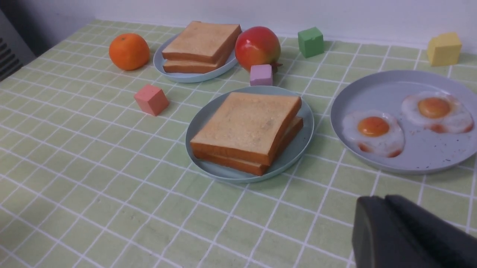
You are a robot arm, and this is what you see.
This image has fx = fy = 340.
Input: Do you know how wide the fried egg at pixel (371, 127) is in inches?
Output: 3.2 inches
Input: What is the distance between the camera and the fried egg at pixel (371, 127) in inches?
Output: 17.6 inches
